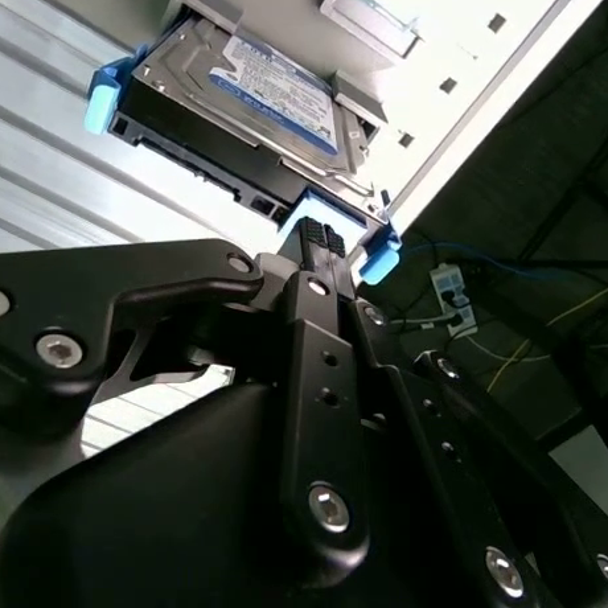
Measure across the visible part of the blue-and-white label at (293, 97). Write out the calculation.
Physical size ≈ 5.8 cm
Edges: (223, 54), (334, 122)
Size in pixels = √((334 - 223)² + (122 - 54)²) = 130 px
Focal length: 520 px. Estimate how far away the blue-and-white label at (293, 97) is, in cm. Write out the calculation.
Depth = focal length × physical size / size in pixels = 520 × 5.8 / 130 = 23.2 cm
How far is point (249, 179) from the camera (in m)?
0.181
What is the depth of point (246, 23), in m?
0.285
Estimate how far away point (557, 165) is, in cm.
117.1
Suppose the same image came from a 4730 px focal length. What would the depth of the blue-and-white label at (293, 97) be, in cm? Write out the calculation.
Depth = focal length × physical size / size in pixels = 4730 × 5.8 / 130 = 211.0 cm
